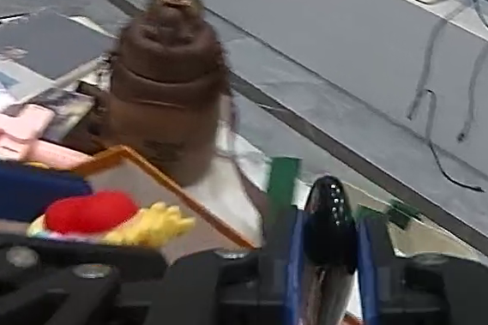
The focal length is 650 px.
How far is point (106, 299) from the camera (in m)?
0.085
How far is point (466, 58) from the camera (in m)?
1.437
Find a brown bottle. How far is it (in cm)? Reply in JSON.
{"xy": [170, 75], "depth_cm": 52.7}
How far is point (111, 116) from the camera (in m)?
0.548
